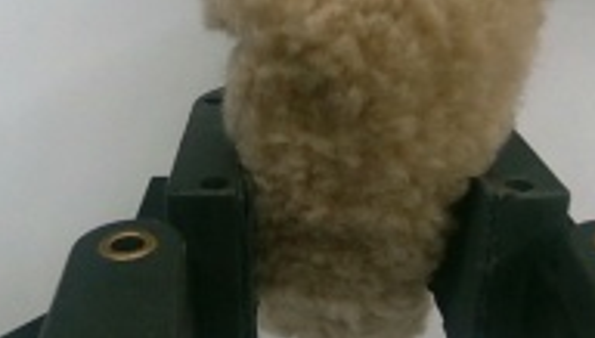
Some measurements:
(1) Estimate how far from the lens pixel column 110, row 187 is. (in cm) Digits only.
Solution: 19.6
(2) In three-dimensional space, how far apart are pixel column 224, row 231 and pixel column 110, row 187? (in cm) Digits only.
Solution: 12.1
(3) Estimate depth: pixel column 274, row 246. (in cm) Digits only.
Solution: 9.6
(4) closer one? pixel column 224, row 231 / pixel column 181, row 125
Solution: pixel column 224, row 231
